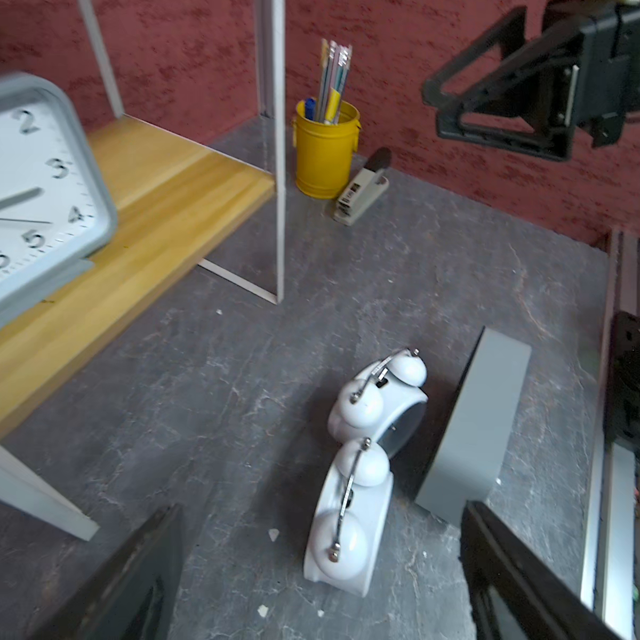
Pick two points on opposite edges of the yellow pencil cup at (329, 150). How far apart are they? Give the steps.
Actual size ≈ 9.6 cm
Endpoints: (296, 150), (356, 150)
Apparent size = 356 - 296 = 60 px
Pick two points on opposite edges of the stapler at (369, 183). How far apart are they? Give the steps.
Actual size ≈ 14.5 cm
Endpoints: (339, 222), (391, 156)
Apparent size = sqrt((391 - 339)^2 + (222 - 156)^2) = 84 px
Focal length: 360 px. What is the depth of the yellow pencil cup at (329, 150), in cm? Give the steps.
Distance = focal length * actual size / apparent size = 360 * 9.6 / 60 = 57.6 cm
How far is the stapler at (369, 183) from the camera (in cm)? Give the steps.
Distance = focal length * actual size / apparent size = 360 * 14.5 / 84 = 62.1 cm
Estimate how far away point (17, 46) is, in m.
0.421
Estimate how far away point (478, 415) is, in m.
0.273
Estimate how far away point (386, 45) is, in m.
0.644
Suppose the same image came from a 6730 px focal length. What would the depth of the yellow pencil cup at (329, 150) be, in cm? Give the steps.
Distance = focal length * actual size / apparent size = 6730 * 9.6 / 60 = 1076.8 cm
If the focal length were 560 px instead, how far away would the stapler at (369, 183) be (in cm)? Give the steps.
Distance = focal length * actual size / apparent size = 560 * 14.5 / 84 = 96.7 cm
